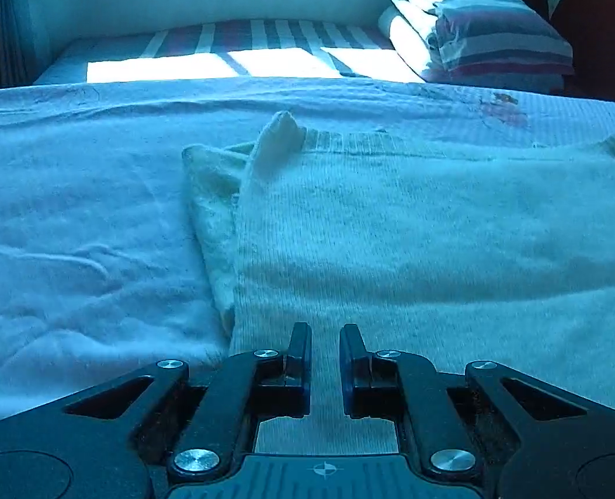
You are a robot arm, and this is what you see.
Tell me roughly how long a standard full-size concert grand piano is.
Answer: A concert grand piano is roughly 2.7 metres long, or about 9 feet.
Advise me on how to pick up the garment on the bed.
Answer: Pinch a thick folded edge gently and lift slowly so the knit doesn't snag or stretch.
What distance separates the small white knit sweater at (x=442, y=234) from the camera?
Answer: It's 23.7 cm away.
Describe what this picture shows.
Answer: A black two-fingered gripper is held over a pale knitted garment lying folded on a light bedspread, with sunlit striped bedding in the background.
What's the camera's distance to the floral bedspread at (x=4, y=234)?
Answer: Maybe 23.5 cm.
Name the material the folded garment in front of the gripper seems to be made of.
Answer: Soft knitted yarn
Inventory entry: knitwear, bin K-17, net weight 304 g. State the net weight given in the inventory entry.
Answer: The net weight given is 304 g.
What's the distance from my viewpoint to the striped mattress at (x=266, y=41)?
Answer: It's about 147.4 cm away.
